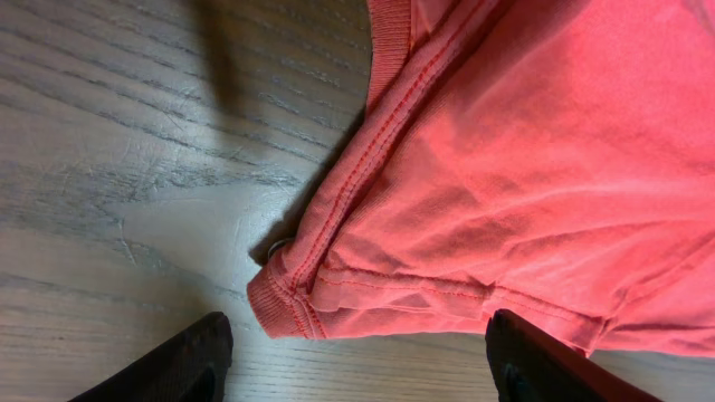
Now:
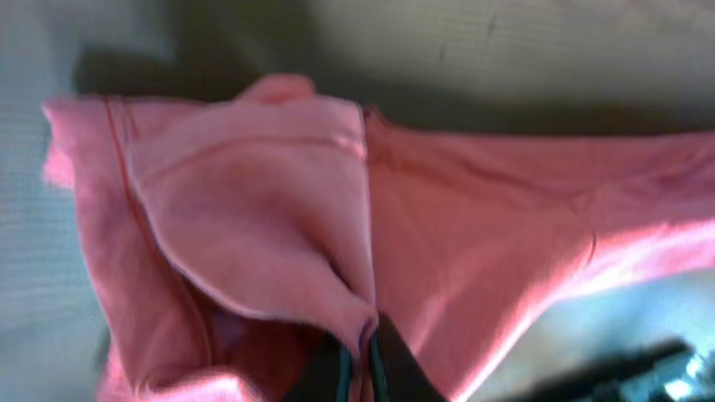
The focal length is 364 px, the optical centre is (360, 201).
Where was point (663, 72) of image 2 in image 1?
out of view
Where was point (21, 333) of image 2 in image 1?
[193, 177]
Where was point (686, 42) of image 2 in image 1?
out of view
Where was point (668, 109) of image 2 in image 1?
out of view
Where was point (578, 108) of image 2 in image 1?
out of view
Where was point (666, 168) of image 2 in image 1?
out of view
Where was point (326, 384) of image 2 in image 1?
on the gripper
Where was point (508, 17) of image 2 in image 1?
out of view
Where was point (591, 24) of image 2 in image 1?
out of view
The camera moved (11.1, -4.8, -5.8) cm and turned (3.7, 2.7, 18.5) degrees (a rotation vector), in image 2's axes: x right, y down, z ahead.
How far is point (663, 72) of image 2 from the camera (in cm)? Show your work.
Same point in image 1: out of view, so can't triangulate
Estimated depth ≈ 30.3 cm
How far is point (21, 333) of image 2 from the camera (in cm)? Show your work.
Same point in image 1: (193, 177)
Lens distortion: small
With the camera's turn undone = (193, 177) rotated by (-3.7, -2.7, -18.5) degrees = (176, 258)
Shift in x = 176 - 21 = 155 px
Pixels from centre = 176 - 360 = -184 px
Depth = (focal length · move right - pixels from centre · move ahead) / shift = (364 · 11.1 - (-184) · (-5.8)) / 155 = (4040.4 - 1067.2) / 155 = 2973.2 / 155 = 19.2 cm
